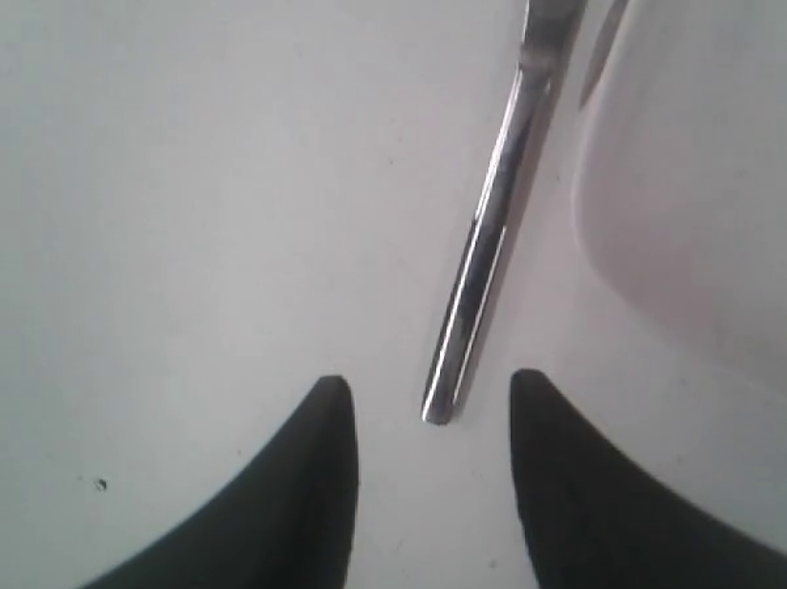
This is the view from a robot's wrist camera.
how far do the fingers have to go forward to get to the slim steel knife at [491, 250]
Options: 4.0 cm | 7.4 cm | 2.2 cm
7.4 cm
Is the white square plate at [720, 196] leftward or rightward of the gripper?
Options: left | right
right
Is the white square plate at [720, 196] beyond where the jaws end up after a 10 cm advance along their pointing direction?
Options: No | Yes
No
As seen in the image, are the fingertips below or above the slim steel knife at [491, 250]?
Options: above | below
below
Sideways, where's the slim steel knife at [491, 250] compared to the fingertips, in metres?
0.020 m to the right
